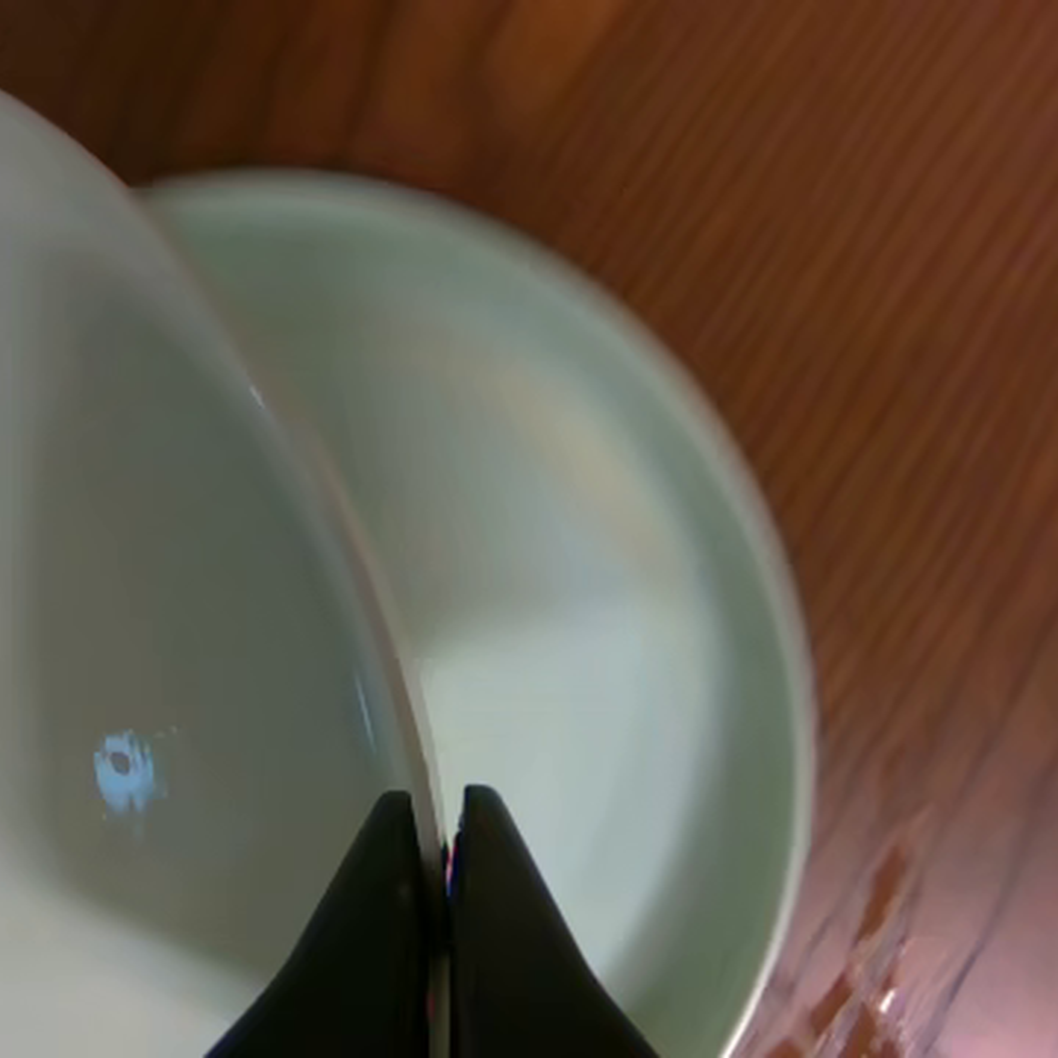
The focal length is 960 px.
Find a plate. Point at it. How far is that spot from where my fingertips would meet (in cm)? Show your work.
Where the fingertips would meet: at (424, 874), depth: about 9.5 cm
Plate: at (568, 530), depth: about 17.2 cm
Ahead = object depth - fingertip depth = 17.2 - 9.5 = 7.7 cm
Right of the fingertips: about 2.6 cm
Down from the fingertips: about -3.4 cm
Straight-line distance = sqrt(ahead^2 + right^2 + down^2) = sqrt(7.7^2 + 2.6^2 + (-3.4)^2) = 8.8 cm
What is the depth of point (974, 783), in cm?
16.2
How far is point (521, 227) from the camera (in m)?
0.180
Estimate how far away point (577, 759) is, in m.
0.170
